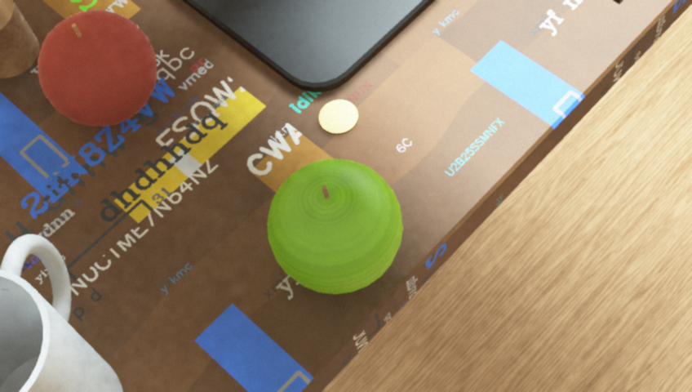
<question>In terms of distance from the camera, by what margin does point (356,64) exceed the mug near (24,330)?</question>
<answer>93 mm</answer>
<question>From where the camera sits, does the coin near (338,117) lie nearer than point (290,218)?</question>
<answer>nope</answer>
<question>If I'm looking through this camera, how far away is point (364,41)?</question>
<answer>644 mm</answer>
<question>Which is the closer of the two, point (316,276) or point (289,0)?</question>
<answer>point (316,276)</answer>
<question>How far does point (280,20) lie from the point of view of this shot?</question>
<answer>660 mm</answer>
